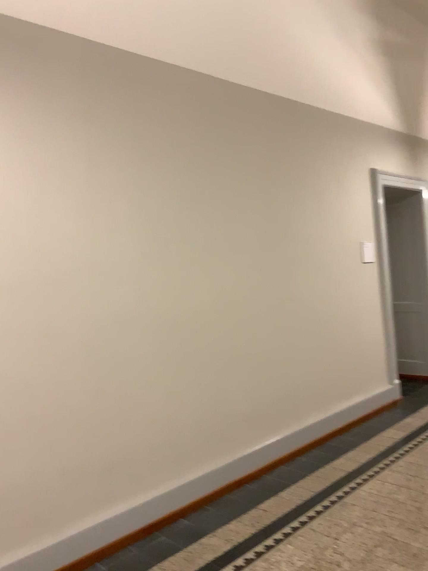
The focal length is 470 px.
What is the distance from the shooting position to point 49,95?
2646mm

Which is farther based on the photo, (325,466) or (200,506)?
(325,466)

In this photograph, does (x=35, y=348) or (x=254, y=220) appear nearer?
(x=35, y=348)

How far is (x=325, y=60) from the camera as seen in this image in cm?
461

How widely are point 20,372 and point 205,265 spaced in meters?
1.46

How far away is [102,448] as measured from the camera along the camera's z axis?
2770mm

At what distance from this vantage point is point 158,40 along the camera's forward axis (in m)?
3.21

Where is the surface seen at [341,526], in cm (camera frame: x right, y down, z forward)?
(75, 144, 276)

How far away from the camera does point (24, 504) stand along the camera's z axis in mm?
2438

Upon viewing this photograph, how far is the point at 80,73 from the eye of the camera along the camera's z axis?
2.79 meters

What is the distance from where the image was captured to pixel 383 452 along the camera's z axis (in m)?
3.74

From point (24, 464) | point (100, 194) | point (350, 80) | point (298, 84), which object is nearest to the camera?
point (24, 464)

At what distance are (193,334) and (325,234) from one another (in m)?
1.86

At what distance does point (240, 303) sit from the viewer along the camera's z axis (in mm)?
3639

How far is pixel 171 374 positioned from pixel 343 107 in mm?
3285

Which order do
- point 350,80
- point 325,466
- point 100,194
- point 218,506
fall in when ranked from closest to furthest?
point 100,194
point 218,506
point 325,466
point 350,80

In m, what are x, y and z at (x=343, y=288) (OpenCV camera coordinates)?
(1.28, 0.08, 4.64)

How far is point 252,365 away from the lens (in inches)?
145

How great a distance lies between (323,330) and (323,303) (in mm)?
246

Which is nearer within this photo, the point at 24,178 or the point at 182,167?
the point at 24,178

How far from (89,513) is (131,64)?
108 inches

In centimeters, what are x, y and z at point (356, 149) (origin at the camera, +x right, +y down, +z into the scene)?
(150, -136, 495)

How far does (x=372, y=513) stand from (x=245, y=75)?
10.7ft
